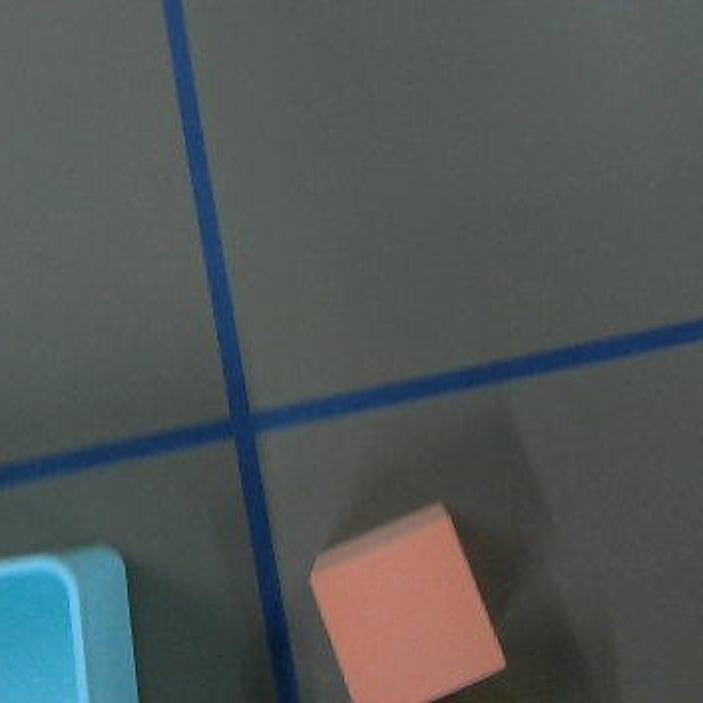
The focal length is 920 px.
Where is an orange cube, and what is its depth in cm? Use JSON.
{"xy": [399, 598], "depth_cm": 37.7}
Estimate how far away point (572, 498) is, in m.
0.44
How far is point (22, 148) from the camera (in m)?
0.48
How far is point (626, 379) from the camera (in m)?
0.45
